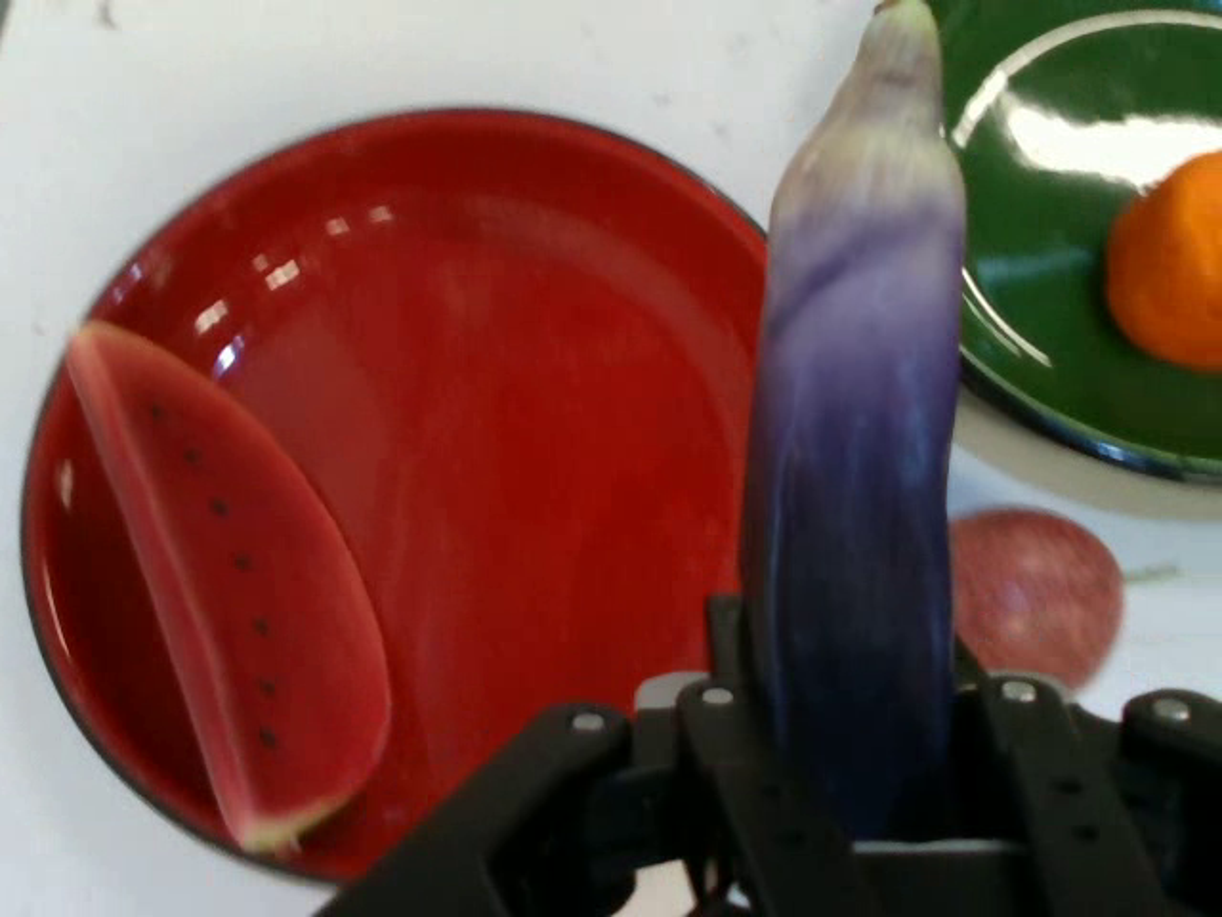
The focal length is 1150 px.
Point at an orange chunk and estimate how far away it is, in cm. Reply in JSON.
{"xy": [1169, 258], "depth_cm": 32.9}
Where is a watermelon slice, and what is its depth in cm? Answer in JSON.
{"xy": [220, 575], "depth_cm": 29.2}
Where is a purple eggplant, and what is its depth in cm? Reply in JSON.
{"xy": [854, 480], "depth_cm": 14.0}
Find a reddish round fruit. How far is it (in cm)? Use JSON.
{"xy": [1041, 595], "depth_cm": 30.1}
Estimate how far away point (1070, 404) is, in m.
0.35
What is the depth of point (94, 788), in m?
0.34
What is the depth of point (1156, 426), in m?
0.35
